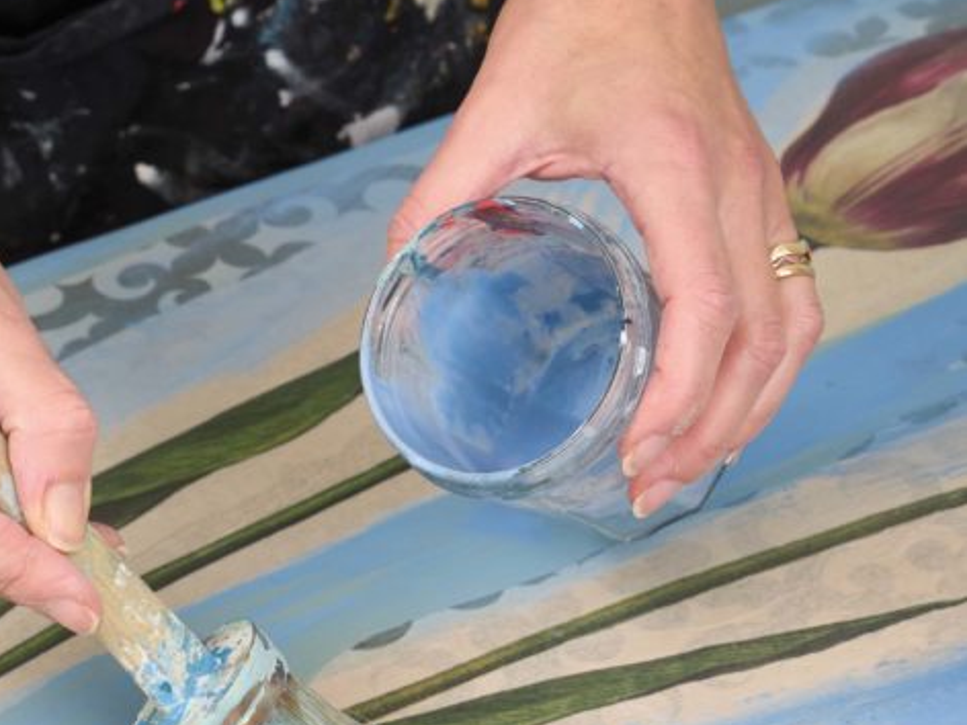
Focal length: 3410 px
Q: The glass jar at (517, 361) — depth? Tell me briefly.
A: 36.8 inches from the camera.
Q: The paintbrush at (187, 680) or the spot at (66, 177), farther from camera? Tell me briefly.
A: The spot at (66, 177), by depth.
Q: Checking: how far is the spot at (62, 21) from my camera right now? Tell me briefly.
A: That's 44.7 inches.
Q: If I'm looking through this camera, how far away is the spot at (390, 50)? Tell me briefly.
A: Depth: 46.6 inches.
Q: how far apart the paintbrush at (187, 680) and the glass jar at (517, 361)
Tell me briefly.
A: Around 5.0 inches.
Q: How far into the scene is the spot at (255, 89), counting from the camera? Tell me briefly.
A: The depth is 45.9 inches.
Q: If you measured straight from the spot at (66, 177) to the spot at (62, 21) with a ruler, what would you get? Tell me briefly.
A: They're about 2.2 inches apart.
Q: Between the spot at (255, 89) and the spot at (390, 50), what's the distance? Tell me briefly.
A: The distance is about 2.1 inches.
